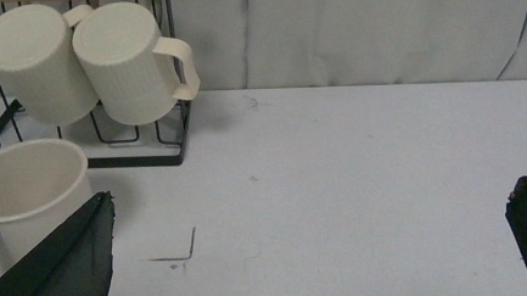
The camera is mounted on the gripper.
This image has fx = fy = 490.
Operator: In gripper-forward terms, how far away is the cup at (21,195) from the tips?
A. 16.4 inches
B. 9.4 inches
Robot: B
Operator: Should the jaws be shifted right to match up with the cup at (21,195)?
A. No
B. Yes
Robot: A
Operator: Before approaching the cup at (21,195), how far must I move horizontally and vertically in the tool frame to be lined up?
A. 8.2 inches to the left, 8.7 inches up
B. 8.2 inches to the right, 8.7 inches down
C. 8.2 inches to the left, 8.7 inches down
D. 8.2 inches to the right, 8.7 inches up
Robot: C
